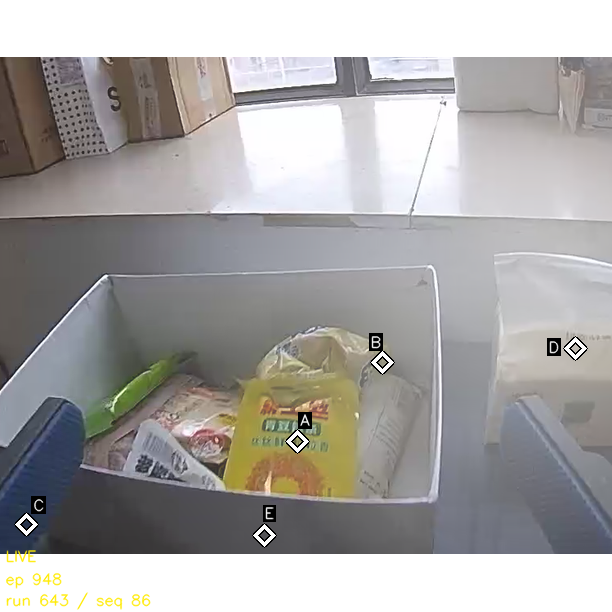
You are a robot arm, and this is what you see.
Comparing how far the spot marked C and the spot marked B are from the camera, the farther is the spot marked B.
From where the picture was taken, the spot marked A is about 307 mm away.
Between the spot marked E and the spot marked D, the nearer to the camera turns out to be the spot marked E.
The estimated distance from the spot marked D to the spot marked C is 344 mm.
